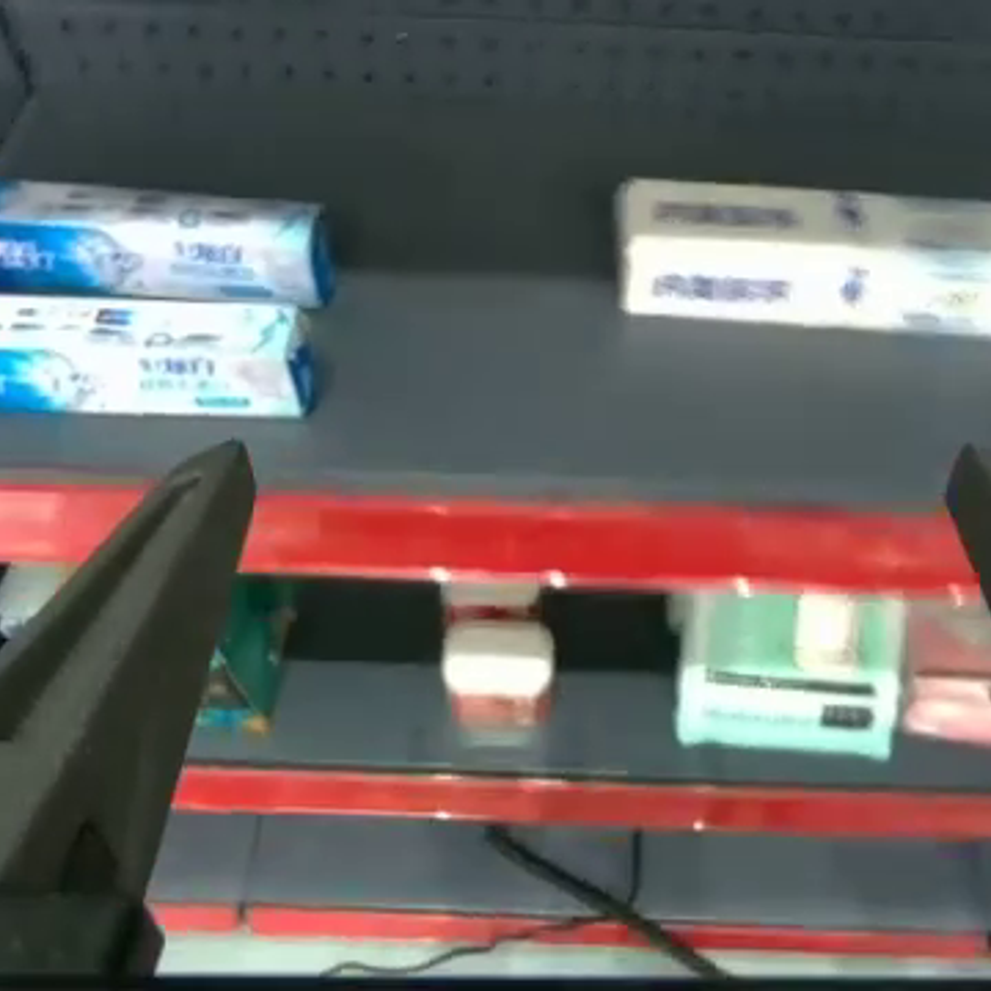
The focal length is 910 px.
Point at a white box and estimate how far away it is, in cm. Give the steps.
Pixel: (739, 251)
Edges: (851, 325), (859, 193)
Size in pixels = √((859 - 851)² + (325 - 193)²) = 132 px
Actual size ≈ 6.5 cm
Depth = focal length × actual size / size in pixels = 910 × 6.5 / 132 = 44.8 cm
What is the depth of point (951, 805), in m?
0.726
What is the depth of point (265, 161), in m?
0.505
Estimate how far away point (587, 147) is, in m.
0.526
